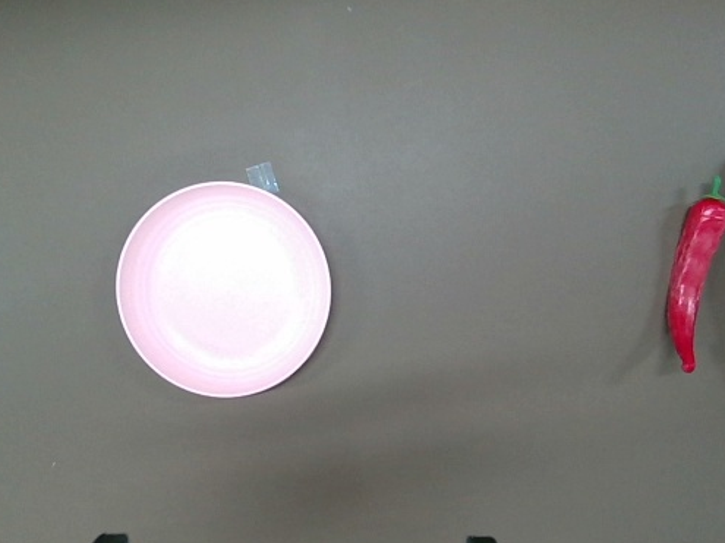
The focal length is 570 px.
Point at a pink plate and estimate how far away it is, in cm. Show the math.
Pixel: (221, 272)
Opposite edges: (147, 212), (299, 365)
Span in pixels = √((299 − 147)² + (365 − 212)²) = 216 px
True span ≈ 19.5 cm
Depth = focal length × true span ÷ span in pixels = 570 × 19.5 ÷ 216 = 51.5 cm
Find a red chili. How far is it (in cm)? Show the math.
Pixel: (706, 218)
Opposite edges: (676, 348), (715, 177)
Span in pixels = √((715 − 676)² + (348 − 177)²) = 175 px
True span ≈ 16.3 cm
Depth = focal length × true span ÷ span in pixels = 570 × 16.3 ÷ 175 = 53.1 cm
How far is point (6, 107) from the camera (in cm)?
52.6
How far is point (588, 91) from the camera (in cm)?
51.8
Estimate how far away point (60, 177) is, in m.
0.53
